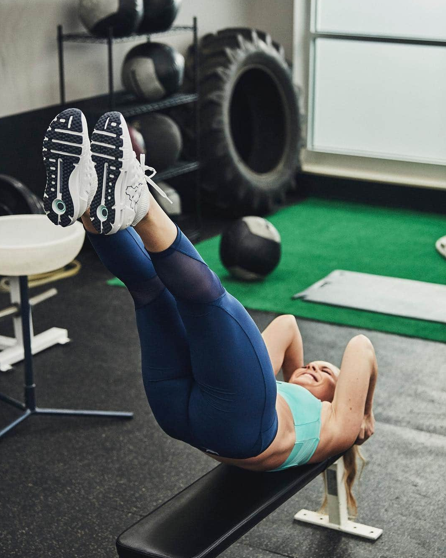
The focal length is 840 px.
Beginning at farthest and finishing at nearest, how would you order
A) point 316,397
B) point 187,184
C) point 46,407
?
point 187,184 > point 46,407 > point 316,397

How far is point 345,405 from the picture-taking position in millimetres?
2193

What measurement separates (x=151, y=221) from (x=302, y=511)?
1.27 meters

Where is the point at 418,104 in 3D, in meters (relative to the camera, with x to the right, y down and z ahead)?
(1.37, -1.22, 5.91)

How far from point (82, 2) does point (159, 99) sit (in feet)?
2.47

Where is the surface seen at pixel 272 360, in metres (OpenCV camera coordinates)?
(0.14, 0.23, 2.36)

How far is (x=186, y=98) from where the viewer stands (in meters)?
5.09

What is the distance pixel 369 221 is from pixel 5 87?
2.53 m

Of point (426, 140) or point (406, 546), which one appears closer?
point (406, 546)

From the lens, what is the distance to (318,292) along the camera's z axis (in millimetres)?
4371

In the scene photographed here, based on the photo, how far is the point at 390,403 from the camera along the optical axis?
3256 mm

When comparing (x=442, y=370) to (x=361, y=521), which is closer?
(x=361, y=521)

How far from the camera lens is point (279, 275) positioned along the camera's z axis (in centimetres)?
465

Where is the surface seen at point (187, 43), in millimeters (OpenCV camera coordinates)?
(-241, -1608, 5755)

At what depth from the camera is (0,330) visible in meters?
3.99

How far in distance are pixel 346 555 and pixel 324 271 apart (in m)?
2.48

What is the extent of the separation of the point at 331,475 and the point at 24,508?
38.6 inches

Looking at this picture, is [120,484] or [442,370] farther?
[442,370]

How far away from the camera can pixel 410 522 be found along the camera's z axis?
252 centimetres

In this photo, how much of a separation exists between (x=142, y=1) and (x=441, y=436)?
2764 mm

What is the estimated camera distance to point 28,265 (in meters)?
2.86

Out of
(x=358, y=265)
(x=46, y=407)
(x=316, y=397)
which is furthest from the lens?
(x=358, y=265)

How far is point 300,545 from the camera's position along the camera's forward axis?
7.94 feet
